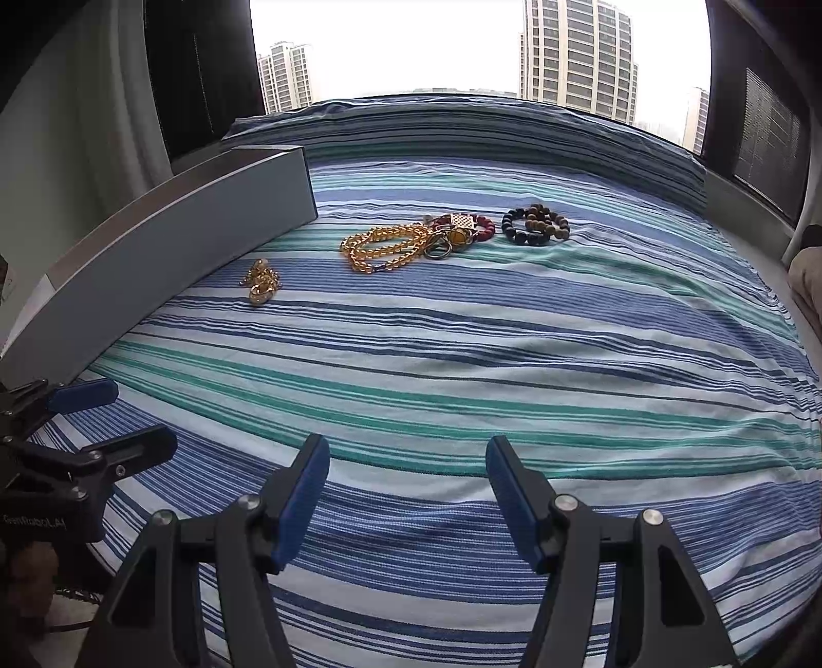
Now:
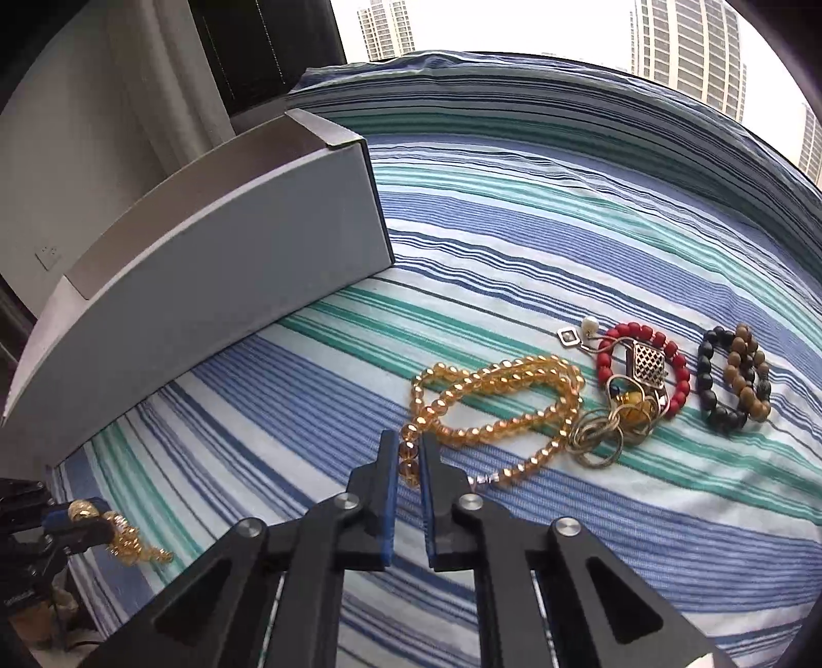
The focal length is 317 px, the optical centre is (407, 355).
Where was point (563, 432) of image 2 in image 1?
[417, 247]
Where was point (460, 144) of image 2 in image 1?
[350, 164]
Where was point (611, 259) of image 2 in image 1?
[447, 197]
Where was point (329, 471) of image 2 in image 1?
[295, 288]
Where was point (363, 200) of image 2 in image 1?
[302, 177]
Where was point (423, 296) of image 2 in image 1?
[336, 225]
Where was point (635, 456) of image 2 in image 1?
[463, 254]
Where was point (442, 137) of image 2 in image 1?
[338, 162]
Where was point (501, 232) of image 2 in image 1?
[378, 197]
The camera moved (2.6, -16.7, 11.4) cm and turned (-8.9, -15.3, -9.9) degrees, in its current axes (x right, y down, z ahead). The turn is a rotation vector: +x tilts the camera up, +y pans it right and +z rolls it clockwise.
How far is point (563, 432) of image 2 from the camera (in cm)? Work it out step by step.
In image 1: (417, 247)
Lens distortion: too large to triangulate
Depth ~ 13.4 cm
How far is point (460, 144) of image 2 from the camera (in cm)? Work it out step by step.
In image 1: (350, 164)
Lens distortion: too large to triangulate
Depth ~ 35.0 cm
